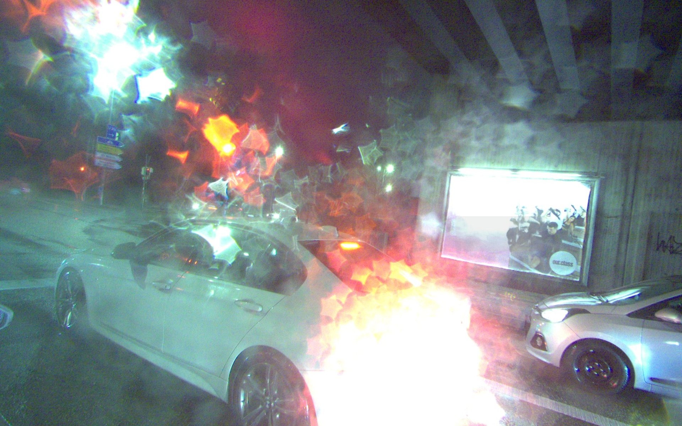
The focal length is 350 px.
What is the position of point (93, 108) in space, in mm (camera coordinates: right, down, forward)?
(-16657, -7334, 23448)

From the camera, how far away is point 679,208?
832 cm

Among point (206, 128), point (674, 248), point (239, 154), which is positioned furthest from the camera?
point (206, 128)

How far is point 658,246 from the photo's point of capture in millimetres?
8459

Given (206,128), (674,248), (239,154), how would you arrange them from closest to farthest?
(674,248)
(239,154)
(206,128)

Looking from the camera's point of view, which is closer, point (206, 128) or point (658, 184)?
point (658, 184)

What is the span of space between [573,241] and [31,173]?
57682 millimetres

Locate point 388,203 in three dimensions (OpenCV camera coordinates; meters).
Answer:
(2.26, -0.88, 17.20)

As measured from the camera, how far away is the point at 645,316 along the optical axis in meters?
3.78

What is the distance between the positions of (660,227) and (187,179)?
52749mm

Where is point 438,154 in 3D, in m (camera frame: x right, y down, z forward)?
(3.05, -2.10, 11.14)

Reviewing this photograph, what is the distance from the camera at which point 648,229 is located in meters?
8.55

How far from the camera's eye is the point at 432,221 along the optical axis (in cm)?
1112

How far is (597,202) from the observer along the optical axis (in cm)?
896

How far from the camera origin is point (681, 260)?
27.1ft

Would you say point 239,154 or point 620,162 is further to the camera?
point 239,154

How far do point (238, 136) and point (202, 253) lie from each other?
62123 millimetres

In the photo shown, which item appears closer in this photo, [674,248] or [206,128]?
[674,248]

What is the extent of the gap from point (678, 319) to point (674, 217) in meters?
6.73

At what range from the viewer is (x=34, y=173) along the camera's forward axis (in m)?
44.4

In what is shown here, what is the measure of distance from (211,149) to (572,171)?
58.0 m

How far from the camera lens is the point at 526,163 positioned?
9917 mm

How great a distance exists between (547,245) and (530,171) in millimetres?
1999
